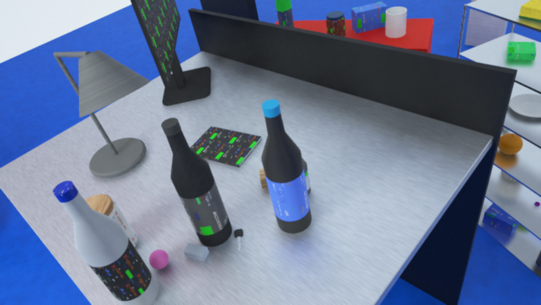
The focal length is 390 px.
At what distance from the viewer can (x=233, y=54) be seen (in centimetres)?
148.1

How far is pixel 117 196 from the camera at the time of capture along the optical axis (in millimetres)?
1012

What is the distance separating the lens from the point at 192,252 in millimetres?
808

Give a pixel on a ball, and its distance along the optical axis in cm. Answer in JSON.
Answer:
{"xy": [159, 259], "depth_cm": 78.8}

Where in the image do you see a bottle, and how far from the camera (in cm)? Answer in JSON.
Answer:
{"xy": [284, 173], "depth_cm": 71.1}

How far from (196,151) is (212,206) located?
0.345 metres

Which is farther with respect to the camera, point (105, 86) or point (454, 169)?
point (454, 169)

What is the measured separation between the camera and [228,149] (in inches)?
41.83

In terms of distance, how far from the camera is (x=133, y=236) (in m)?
0.862

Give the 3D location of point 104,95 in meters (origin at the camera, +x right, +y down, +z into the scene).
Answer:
(-0.289, -0.098, 0.678)

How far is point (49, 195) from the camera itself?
106.5cm

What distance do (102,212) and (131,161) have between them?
1.086 ft

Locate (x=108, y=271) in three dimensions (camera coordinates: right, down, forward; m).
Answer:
(-0.275, 0.201, 0.660)

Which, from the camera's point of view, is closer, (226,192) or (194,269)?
(194,269)

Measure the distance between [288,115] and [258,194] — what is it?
0.321 meters

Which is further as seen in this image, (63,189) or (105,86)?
(105,86)

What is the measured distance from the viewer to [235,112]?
1.216 m

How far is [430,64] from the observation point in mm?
943

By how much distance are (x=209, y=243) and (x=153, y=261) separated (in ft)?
0.384

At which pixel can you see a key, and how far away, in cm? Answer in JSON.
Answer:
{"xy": [238, 235], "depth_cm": 83.8}

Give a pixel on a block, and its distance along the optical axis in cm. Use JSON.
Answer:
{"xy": [195, 252], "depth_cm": 80.7}
